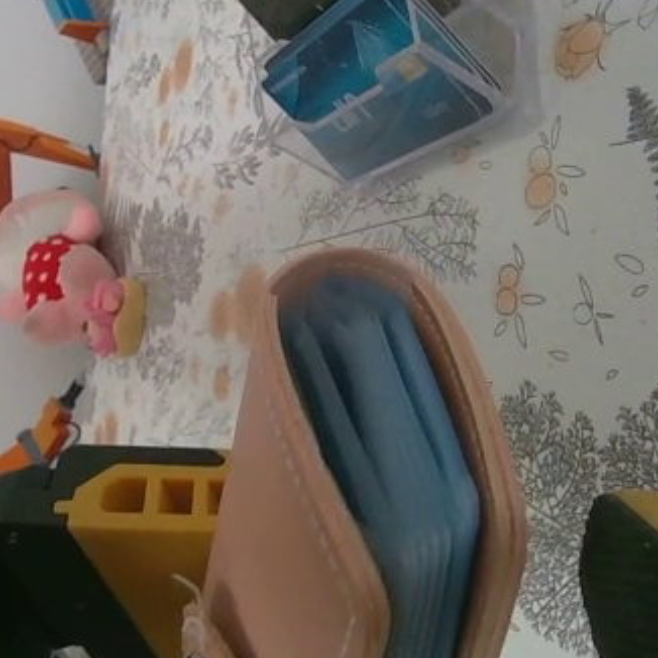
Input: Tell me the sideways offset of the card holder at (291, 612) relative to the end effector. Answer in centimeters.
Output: right: 0.2 cm
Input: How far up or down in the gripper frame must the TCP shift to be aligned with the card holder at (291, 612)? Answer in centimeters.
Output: down: 0.9 cm
